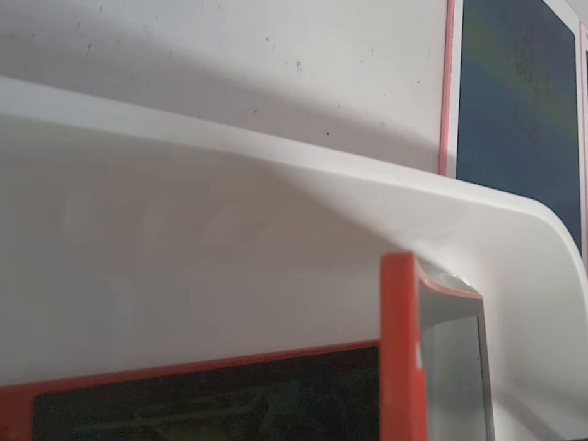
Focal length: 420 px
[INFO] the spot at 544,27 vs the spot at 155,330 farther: the spot at 544,27
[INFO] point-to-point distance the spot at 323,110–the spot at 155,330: 14cm
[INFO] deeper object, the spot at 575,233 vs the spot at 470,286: the spot at 575,233
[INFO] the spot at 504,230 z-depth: 21cm
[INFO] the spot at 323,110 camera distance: 24cm
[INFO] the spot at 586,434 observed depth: 21cm
